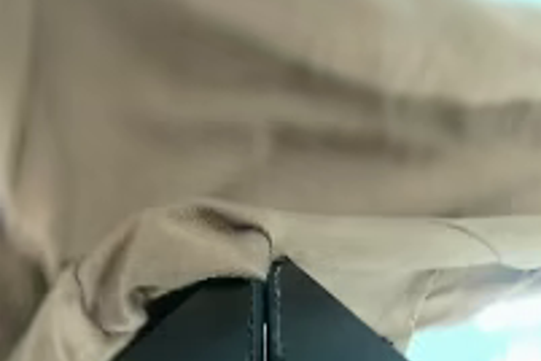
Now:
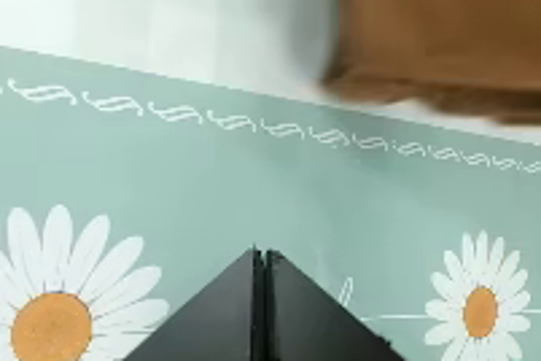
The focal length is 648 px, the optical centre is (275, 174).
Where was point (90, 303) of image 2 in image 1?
out of view
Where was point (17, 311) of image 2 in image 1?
out of view
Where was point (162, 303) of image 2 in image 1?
out of view
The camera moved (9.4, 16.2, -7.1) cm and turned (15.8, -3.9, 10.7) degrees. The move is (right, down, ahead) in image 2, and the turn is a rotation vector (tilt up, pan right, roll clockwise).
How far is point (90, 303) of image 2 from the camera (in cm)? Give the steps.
In image 1: out of view, so can't triangulate
Depth by eye ≈ 31.7 cm
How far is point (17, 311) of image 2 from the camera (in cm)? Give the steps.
In image 1: out of view, so can't triangulate
Depth by eye ≈ 29.9 cm
